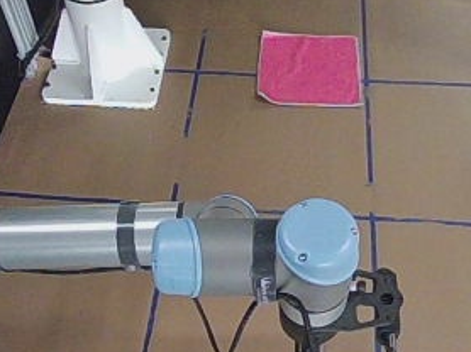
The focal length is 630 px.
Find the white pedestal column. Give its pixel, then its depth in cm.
(100, 55), 136.2 cm
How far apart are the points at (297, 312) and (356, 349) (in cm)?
46.1
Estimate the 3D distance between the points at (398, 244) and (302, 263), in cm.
68.7
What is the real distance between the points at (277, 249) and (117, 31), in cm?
95.0
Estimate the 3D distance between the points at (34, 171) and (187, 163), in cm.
31.6
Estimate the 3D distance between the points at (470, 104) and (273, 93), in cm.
44.6
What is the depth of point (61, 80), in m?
1.438
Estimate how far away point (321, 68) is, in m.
1.480
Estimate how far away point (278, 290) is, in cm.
58.6
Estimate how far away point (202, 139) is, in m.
1.353
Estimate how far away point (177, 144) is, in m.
1.346
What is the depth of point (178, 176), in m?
1.298
